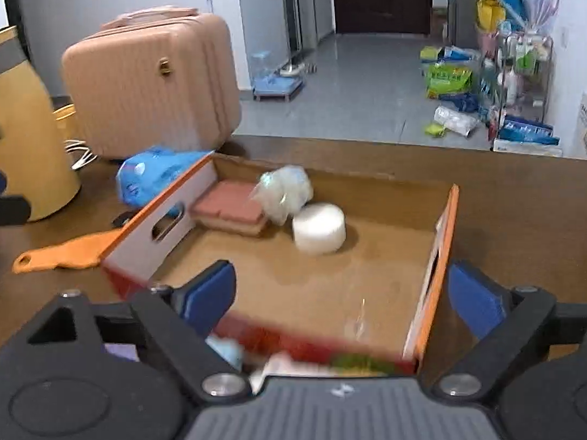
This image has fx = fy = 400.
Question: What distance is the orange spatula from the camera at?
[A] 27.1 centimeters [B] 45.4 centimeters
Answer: B

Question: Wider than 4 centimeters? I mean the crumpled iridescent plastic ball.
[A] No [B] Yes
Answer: B

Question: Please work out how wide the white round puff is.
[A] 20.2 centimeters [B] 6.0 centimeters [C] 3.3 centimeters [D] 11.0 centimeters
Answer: B

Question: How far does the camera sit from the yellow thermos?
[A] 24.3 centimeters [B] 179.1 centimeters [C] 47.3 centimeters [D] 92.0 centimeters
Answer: C

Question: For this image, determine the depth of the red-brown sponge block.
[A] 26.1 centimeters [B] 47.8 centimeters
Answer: B

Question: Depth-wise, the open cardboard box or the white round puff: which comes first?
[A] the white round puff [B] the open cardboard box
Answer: B

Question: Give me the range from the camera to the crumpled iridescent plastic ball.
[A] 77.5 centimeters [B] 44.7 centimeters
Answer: B

